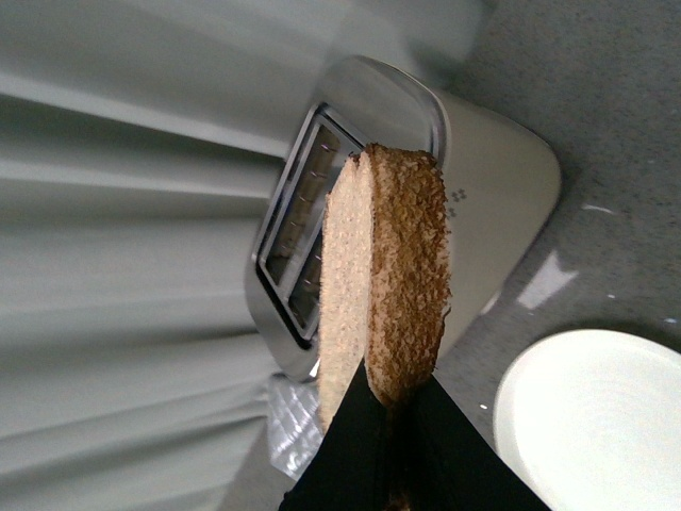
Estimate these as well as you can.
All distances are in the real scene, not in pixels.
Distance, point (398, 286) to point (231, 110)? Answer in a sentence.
In the real scene, point (398, 286) and point (231, 110) are separated by 37.1 cm, point to point.

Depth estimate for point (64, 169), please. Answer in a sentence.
Point (64, 169) is at a depth of 33.8 cm.

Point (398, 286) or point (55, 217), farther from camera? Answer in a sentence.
Looking at point (398, 286) and point (55, 217), the one further back is point (55, 217).

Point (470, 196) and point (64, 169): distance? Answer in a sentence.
The distance from point (470, 196) to point (64, 169) is 31.5 cm.

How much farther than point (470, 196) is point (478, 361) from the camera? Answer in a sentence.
Point (478, 361) is farther from the camera than point (470, 196) by 14.8 cm.

